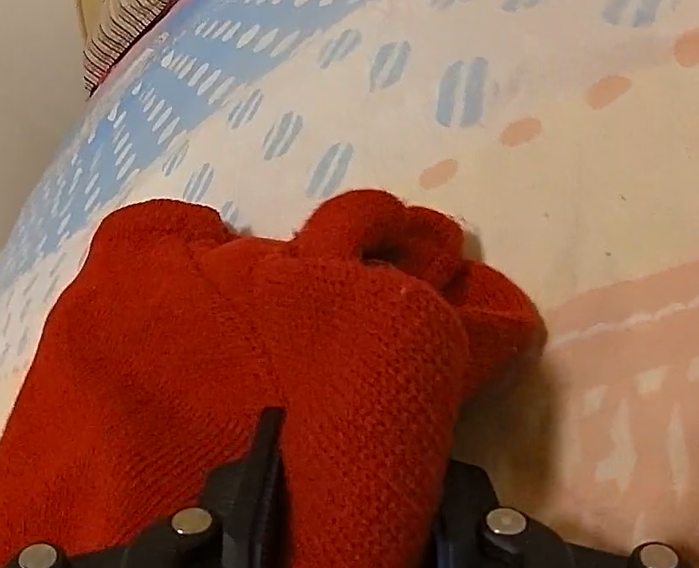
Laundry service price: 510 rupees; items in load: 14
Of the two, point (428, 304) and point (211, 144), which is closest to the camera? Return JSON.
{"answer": "point (428, 304)"}
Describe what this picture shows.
A black gripper is holding a bunched-up red knitted garment over a pale bed cover with blue and peach patterns.
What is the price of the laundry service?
The laundry service costs 510 rupees.
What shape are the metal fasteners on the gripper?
They are round.
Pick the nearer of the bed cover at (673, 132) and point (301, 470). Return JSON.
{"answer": "point (301, 470)"}
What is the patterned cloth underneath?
The red knitted item
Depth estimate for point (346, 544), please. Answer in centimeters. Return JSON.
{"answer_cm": 7.4}
